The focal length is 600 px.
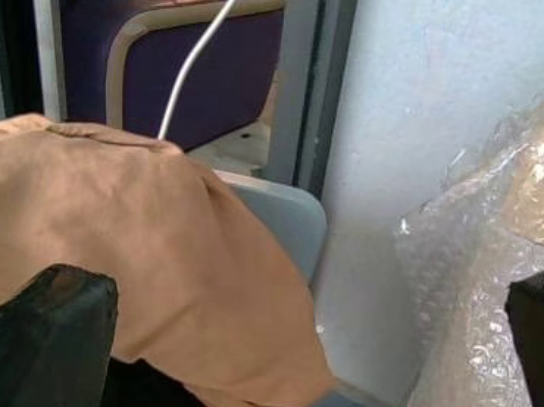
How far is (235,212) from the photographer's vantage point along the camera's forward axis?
1.251ft

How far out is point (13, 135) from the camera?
1.125ft

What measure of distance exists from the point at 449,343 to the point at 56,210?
208 millimetres

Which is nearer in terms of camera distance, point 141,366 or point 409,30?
point 141,366

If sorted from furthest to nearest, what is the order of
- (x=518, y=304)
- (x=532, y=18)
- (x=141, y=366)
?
(x=532, y=18)
(x=141, y=366)
(x=518, y=304)

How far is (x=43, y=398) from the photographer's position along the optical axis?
0.231 ft

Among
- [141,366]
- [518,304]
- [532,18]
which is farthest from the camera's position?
[532,18]

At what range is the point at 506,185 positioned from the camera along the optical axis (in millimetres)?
257

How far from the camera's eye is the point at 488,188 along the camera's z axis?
26.6 cm

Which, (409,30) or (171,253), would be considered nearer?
(171,253)

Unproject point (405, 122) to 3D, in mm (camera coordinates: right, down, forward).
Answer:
(181, -110, 830)

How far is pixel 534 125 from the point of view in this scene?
0.25 meters

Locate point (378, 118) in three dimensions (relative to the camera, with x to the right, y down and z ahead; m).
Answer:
(0.148, -0.118, 0.847)

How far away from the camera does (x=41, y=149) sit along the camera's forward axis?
0.34 metres

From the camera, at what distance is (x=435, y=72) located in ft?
2.57

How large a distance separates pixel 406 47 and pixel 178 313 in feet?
1.96

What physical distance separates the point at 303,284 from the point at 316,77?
48.3 cm

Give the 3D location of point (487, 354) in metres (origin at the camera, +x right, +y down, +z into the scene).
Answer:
(0.095, 0.067, 0.259)

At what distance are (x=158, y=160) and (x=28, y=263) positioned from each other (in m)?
0.11

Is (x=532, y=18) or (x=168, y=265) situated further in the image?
(x=532, y=18)

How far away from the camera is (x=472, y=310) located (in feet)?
0.88

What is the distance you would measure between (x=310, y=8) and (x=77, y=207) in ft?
1.80

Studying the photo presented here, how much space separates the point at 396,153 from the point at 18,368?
81.6 centimetres
